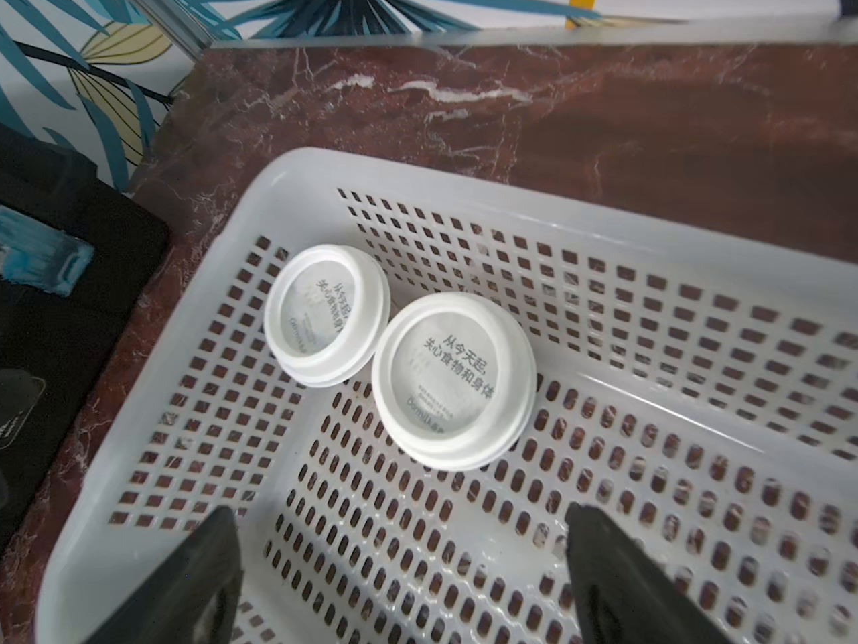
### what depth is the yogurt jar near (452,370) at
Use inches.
The yogurt jar near (452,370) lies at roughly 7.7 in from the camera.

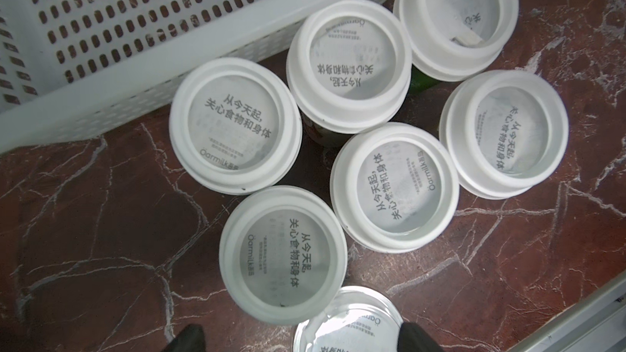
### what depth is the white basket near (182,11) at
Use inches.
The white basket near (182,11) lies at roughly 8.2 in from the camera.

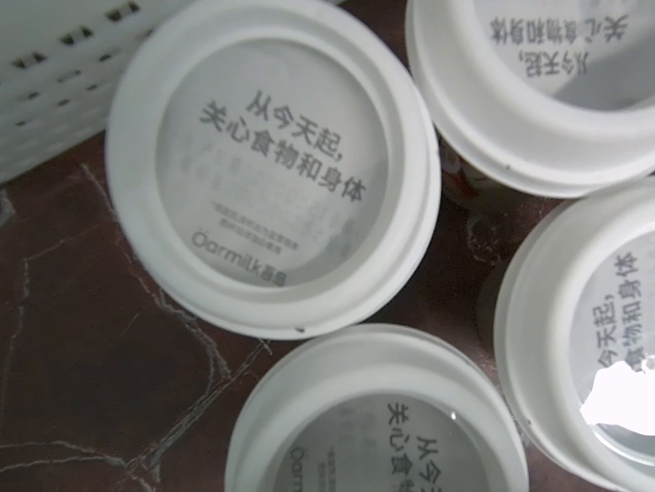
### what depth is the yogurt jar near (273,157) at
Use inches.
The yogurt jar near (273,157) lies at roughly 3.8 in from the camera.

